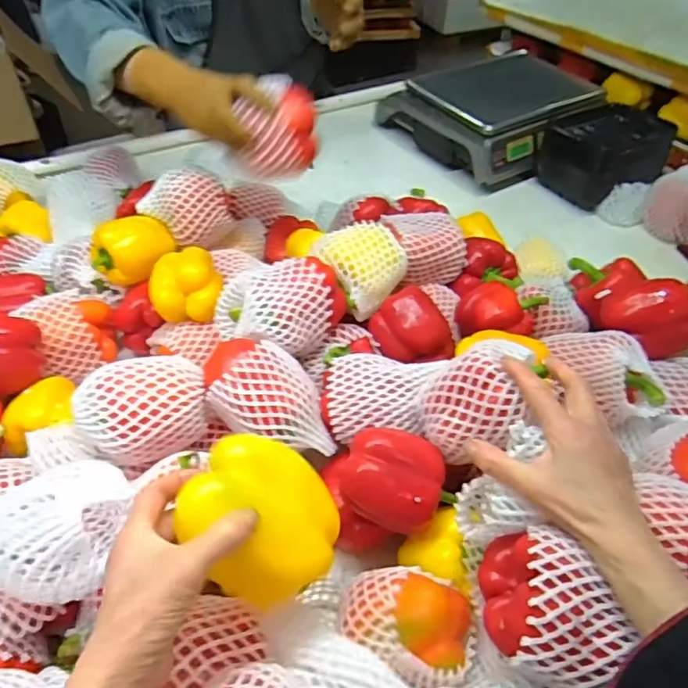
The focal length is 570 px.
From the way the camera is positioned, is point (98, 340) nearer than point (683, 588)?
No

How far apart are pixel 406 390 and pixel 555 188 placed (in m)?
0.63

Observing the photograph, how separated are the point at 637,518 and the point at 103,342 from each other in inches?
21.95

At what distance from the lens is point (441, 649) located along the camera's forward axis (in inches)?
15.98

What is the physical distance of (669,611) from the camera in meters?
0.33

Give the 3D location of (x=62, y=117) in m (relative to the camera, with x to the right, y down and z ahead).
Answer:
(-1.090, -0.875, 2.189)

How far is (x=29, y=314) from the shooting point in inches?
24.69

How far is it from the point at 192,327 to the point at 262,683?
14.82 inches

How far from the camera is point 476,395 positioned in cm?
45.5

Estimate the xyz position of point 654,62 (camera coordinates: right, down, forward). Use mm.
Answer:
(579, -524, 1055)

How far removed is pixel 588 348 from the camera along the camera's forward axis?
1.758 feet

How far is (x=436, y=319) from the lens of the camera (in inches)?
24.09

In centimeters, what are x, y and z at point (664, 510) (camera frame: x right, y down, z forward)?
(23.0, 11.9, 40.6)

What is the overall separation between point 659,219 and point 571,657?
76.1cm

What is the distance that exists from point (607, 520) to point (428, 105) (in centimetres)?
83.4

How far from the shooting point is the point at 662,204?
0.89m

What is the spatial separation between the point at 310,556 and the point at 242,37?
0.83 metres

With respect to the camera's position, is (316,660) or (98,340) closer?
(316,660)

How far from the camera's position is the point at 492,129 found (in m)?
0.92

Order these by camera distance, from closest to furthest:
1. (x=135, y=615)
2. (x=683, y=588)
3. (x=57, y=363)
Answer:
(x=135, y=615), (x=683, y=588), (x=57, y=363)

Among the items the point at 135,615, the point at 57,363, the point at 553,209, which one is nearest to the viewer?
the point at 135,615

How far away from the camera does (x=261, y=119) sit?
0.62 meters
